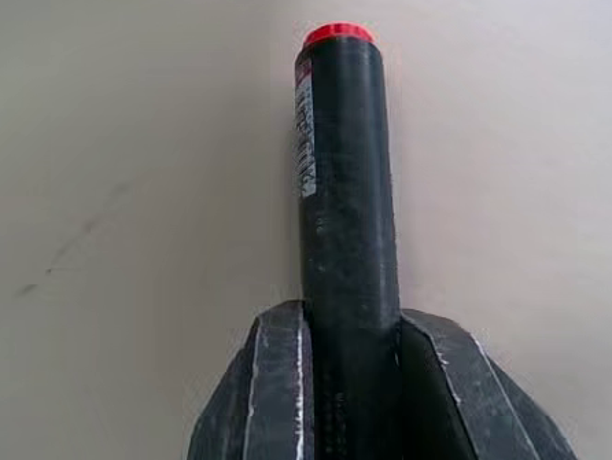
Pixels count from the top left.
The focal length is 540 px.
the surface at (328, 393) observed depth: 8.3 cm
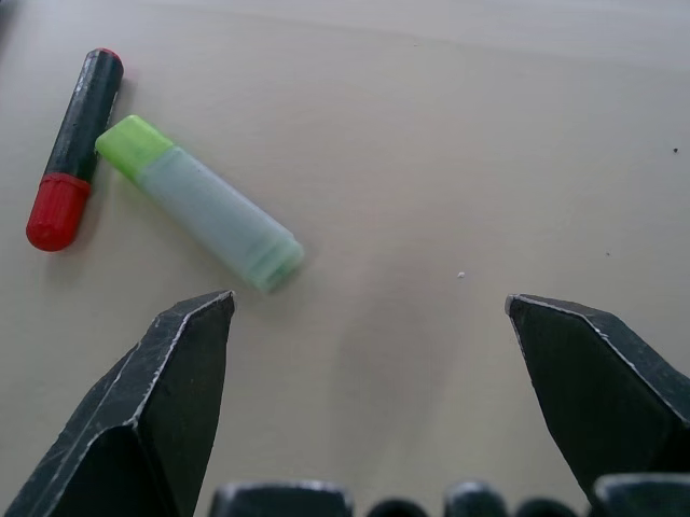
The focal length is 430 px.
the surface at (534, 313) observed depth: 9.3 cm
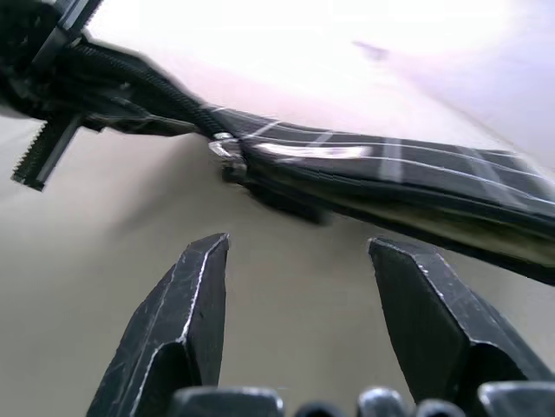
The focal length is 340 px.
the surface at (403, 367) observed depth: 7.6 cm
